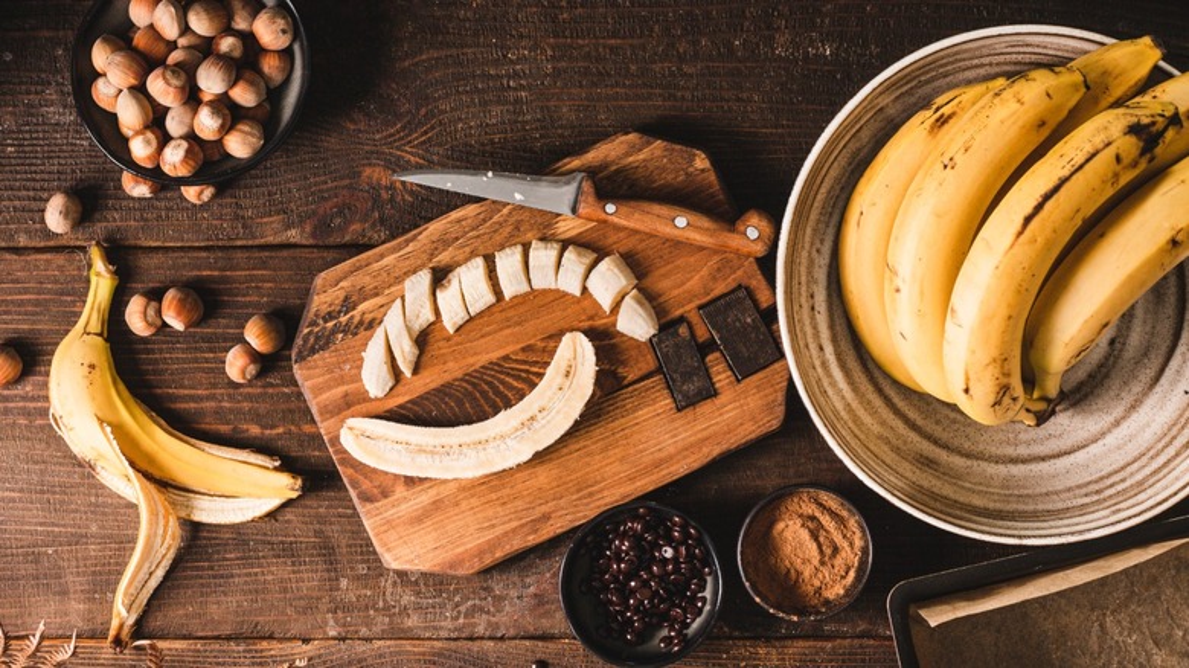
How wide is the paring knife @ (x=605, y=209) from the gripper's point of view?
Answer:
Around 2.2 cm across.
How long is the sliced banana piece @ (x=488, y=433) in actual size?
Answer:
13.4 cm, roughly.
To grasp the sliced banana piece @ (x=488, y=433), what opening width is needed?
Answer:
Looks like 2.9 cm.
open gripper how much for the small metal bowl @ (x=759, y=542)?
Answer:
I'd say 7.4 cm.
